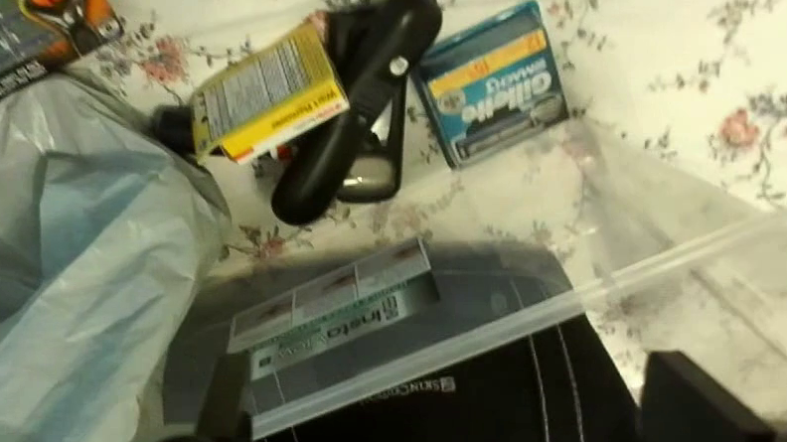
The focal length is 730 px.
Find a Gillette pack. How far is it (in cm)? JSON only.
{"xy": [488, 78], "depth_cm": 50.9}
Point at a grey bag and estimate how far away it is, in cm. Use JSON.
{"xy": [55, 196], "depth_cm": 48.7}
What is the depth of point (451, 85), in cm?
50.9
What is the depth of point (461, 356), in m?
0.37
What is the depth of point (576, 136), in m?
0.56
